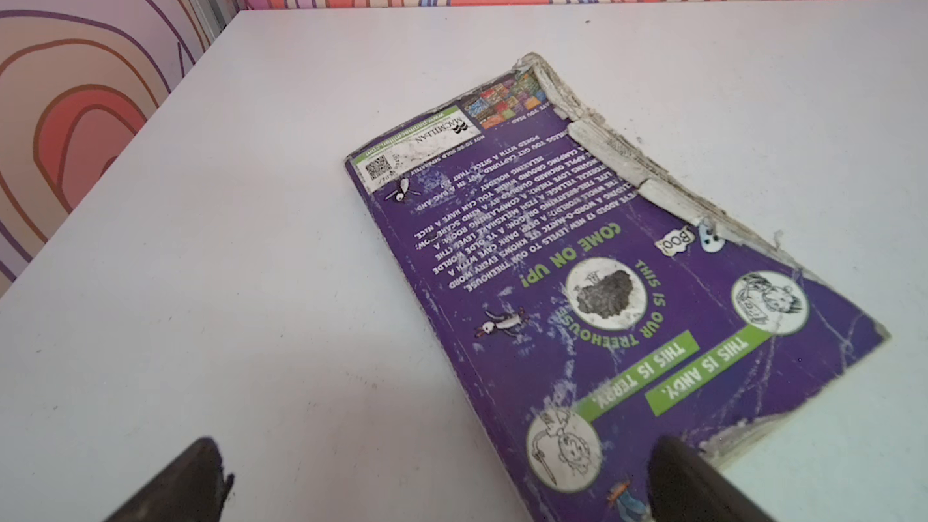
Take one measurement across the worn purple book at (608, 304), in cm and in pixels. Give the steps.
True size ≈ 18.9 cm
Edges: (451, 101), (726, 457)
Size in the image = √((726 - 451)² + (457 - 101)²) = 450 px
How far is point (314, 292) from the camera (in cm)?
21.2
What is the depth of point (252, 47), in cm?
37.8
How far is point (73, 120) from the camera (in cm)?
30.9
